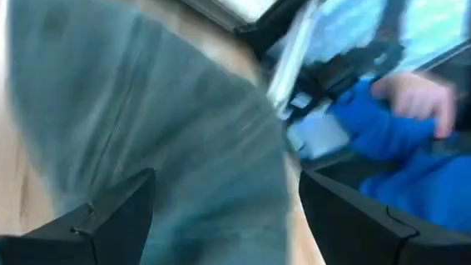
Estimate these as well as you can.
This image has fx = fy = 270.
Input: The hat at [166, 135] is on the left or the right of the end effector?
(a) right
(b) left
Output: b
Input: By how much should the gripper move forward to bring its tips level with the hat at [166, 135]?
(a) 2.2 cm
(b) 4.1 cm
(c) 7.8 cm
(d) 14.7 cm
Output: a
